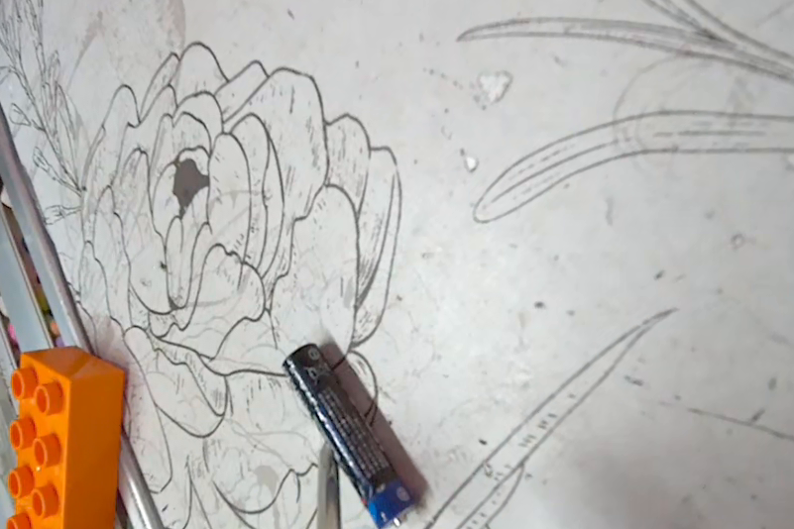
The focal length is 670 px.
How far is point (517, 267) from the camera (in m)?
0.130
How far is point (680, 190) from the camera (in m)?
0.111
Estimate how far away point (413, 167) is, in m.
0.144
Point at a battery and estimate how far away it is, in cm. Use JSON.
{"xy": [386, 496], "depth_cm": 14.8}
